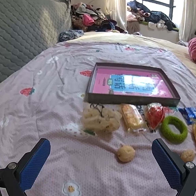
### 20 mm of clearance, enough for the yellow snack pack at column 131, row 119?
no

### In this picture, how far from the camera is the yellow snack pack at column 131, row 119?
277 mm

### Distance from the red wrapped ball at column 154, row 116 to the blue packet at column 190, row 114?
148 mm

